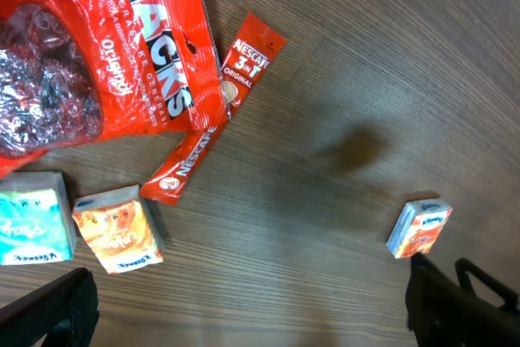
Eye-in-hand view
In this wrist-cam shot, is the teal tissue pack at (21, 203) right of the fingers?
No
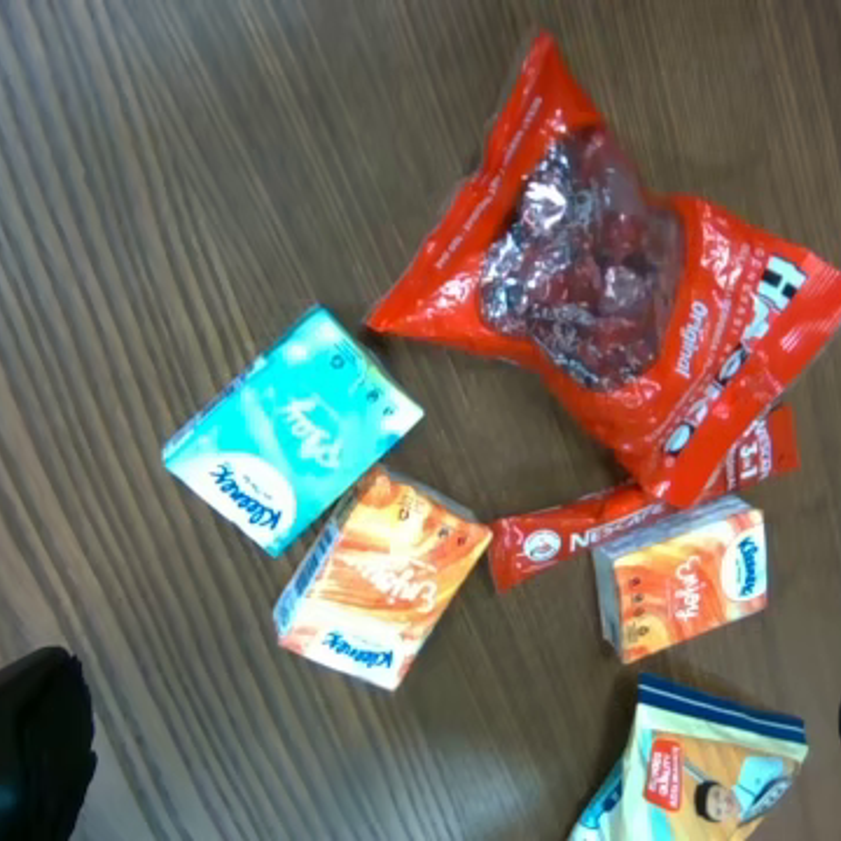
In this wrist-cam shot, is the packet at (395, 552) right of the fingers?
No
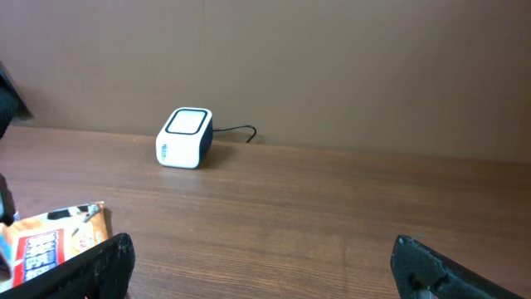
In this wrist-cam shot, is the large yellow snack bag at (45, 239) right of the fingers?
No
